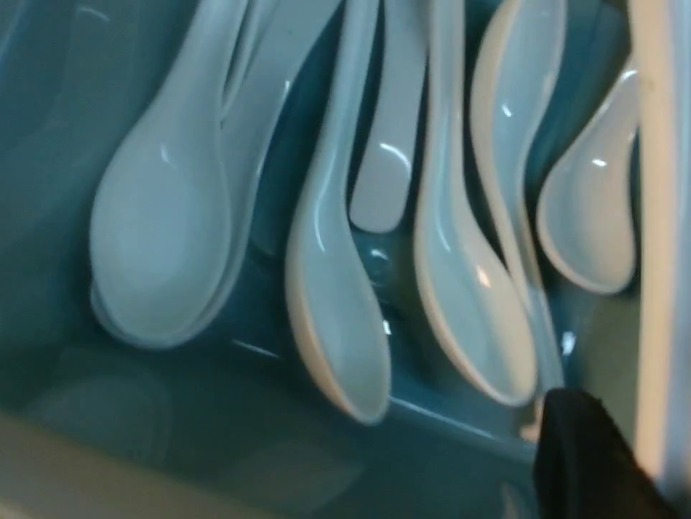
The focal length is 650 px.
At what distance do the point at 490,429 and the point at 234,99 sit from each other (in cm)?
13.1

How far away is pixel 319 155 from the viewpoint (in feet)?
0.661

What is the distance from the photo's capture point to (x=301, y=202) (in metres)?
0.201

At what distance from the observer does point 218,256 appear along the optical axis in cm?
19.6

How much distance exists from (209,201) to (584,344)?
5.09 inches

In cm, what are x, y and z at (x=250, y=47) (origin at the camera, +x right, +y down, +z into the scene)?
(-2.9, -6.4, 20.2)

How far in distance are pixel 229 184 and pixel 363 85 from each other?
52 mm

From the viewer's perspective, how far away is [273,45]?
0.204 meters

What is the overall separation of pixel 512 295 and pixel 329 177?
6.7 centimetres

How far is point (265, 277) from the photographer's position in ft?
0.675

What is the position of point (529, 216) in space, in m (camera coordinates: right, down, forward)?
(0.061, -0.014, 0.215)

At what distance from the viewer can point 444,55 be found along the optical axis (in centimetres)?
20.6

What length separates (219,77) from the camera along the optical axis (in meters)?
0.198

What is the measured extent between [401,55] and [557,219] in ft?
0.238

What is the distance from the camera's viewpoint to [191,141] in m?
0.196

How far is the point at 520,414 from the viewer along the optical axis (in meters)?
0.209

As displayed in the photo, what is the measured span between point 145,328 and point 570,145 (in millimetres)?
149

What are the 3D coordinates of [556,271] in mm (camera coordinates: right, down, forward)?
(70, 4, 213)
